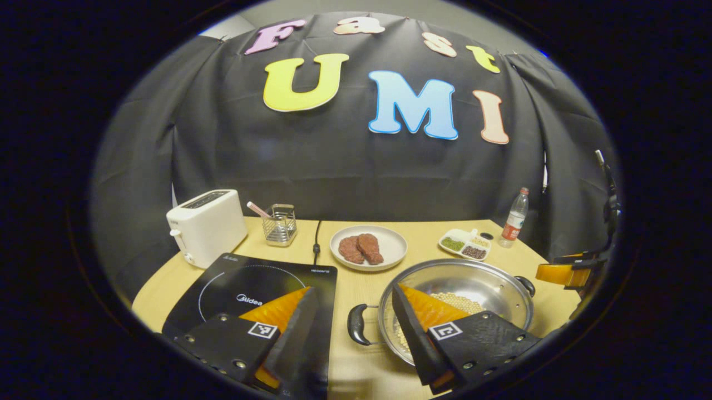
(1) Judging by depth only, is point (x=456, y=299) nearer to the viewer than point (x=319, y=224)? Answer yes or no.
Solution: Yes
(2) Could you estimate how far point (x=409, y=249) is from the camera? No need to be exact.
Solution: ~48 centimetres
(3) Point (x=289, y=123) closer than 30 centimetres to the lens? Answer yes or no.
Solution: No
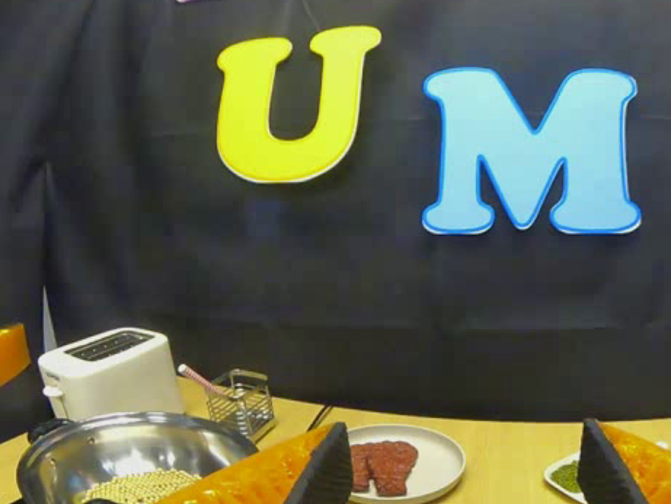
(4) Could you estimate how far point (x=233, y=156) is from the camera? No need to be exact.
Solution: ~86 centimetres
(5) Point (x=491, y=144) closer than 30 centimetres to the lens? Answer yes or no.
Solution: No
